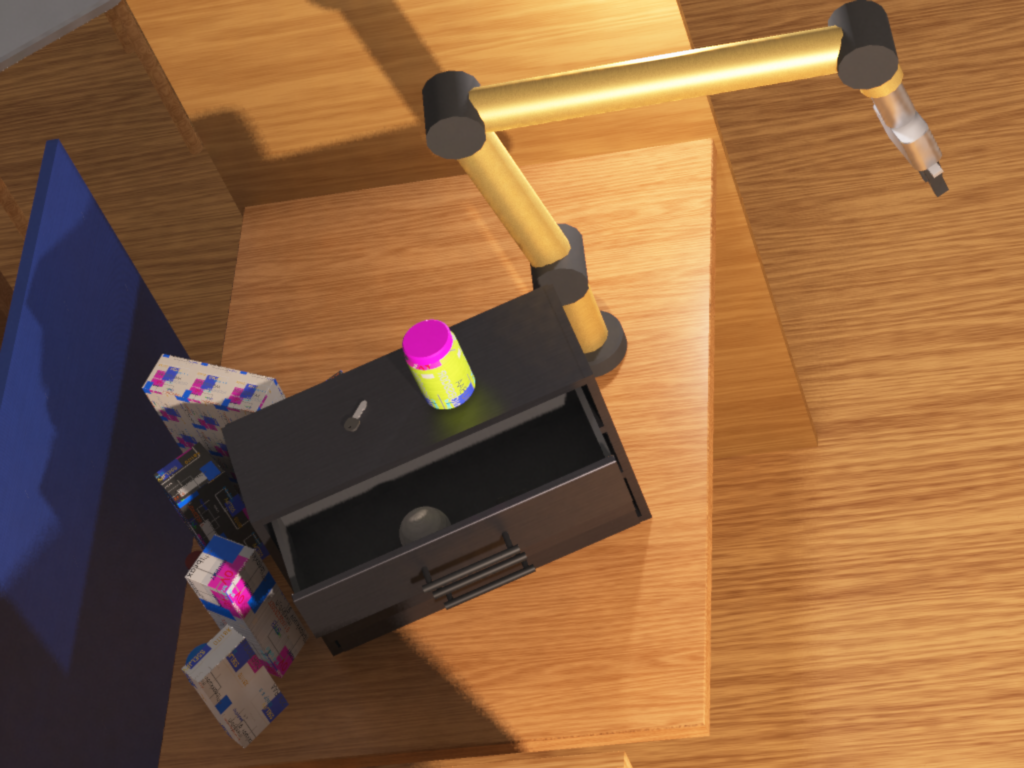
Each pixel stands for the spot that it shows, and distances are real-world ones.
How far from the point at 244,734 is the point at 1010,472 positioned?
152.4 cm

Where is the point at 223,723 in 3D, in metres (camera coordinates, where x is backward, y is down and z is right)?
(-3.509, 0.446, -0.379)

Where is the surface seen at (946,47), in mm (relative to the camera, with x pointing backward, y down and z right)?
(-5052, -637, 822)

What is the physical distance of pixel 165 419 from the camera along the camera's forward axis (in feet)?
11.87

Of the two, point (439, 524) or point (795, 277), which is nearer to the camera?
point (439, 524)

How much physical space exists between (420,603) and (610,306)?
0.56 meters

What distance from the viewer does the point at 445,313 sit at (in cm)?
390.7

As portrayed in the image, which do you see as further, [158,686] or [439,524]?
[158,686]

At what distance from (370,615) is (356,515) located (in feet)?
0.43

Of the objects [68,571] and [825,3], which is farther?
[825,3]

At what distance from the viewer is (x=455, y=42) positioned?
12.608ft

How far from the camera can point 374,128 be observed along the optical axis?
399.7 centimetres

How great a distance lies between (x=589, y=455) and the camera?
339.2 centimetres

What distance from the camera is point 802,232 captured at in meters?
4.87

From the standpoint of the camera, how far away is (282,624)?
140.02 inches

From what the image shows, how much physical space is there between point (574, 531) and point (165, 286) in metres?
1.99

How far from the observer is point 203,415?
11.667 feet
